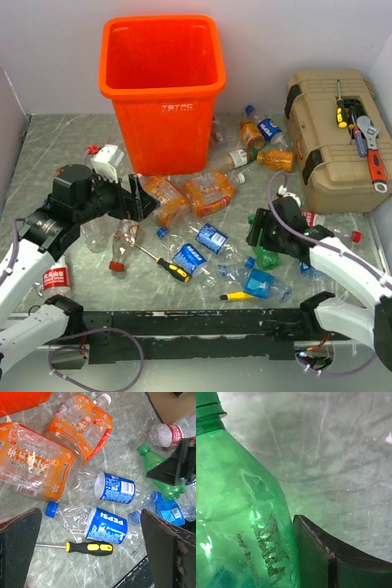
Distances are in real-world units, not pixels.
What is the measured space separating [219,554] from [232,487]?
30 millimetres

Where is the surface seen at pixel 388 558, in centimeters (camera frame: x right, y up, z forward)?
(6.3, -4.6, 18.0)

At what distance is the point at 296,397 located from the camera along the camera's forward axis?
0.157 metres

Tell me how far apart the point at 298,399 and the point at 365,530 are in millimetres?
97

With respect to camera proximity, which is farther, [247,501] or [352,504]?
[352,504]

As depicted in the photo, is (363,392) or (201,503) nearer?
(201,503)

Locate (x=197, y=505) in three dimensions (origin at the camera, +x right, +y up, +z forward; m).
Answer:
(-0.041, -0.007, 0.101)

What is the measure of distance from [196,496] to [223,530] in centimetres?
1.9

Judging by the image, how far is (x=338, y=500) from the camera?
173mm

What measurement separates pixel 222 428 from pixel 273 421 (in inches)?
2.14

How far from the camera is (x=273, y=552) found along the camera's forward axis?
11.0 cm

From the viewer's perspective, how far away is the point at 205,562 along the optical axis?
10.3 cm

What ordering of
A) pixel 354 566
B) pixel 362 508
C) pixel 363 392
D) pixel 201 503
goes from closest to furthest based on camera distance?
pixel 354 566, pixel 201 503, pixel 363 392, pixel 362 508

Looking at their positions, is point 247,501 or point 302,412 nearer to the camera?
point 247,501

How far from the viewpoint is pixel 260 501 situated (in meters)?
0.108

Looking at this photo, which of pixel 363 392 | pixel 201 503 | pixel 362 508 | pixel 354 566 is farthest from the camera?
pixel 362 508

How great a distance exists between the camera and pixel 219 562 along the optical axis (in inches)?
4.07

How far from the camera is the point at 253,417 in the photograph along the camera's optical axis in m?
0.163

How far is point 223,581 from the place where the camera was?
0.105 m

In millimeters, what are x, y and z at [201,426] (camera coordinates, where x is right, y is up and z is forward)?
(-41, 29, 106)

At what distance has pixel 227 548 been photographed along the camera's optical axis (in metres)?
0.103

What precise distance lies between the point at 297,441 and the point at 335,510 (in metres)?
0.053

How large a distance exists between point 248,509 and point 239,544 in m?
0.015
